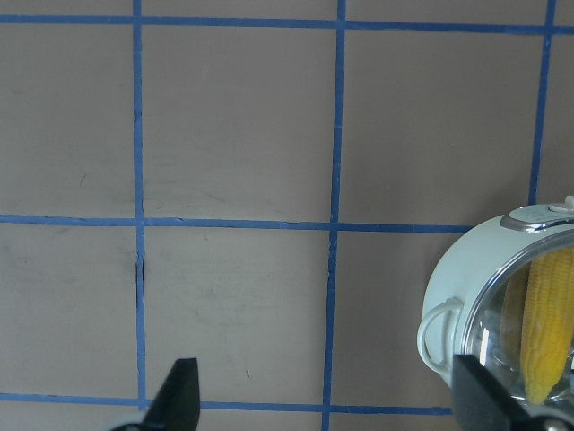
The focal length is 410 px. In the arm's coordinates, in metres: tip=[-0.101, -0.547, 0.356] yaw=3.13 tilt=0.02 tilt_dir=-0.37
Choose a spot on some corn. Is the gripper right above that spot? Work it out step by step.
Corn: at (549, 305)
Where the gripper would land: (305, 234)
Gap right in the image ≈ 0.251 m
Gap up in the image ≈ -0.064 m
Image right, in the arm's axes = (cos(yaw), sin(yaw)) = (cos(3.13), sin(3.13)) = (-1.000, 0.012)
Image up, in the arm's axes = (-sin(yaw), cos(yaw)) = (-0.012, -1.000)
Move = gap right × image right + gap up × image up = 0.251 × (-1.000, 0.012) + (-0.064) × (-0.012, -1.000) = (-0.250, 0.067) m
New position = tip + move = (-0.101, -0.547) + (-0.250, 0.067) = (-0.351, -0.480) m
Length of the move = √((-0.250)² + 0.067²) = 0.259 m
Lined up (within 0.02 m)? 0.259 ≥ 0.02, so no
